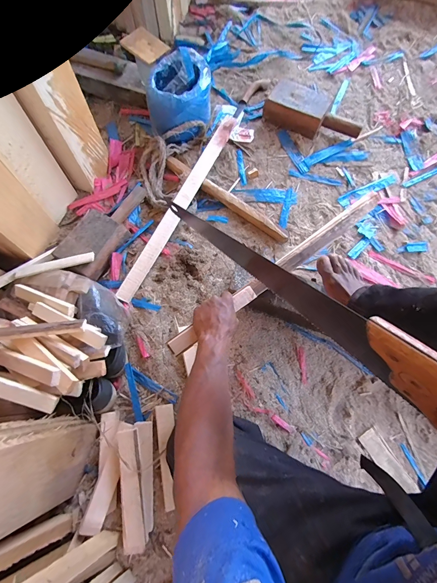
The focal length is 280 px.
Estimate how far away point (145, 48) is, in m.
0.814
